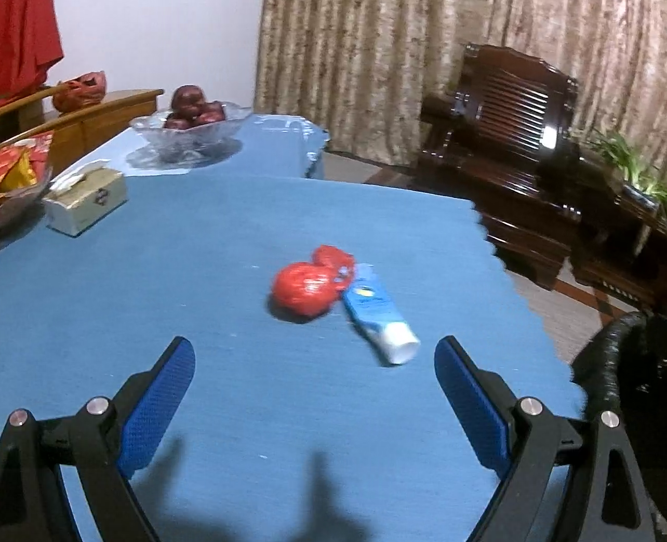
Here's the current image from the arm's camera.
Which one is less deep in the scene, pixel (315, 92) or pixel (111, 335)? Tell me briefly. -> The closer one is pixel (111, 335).
Is pixel (541, 147) nearer to the point the photo was taken from than pixel (319, 82)? -> Yes
I want the one farther from the camera, pixel (202, 160) or pixel (252, 422). Tell me briefly. -> It's pixel (202, 160).
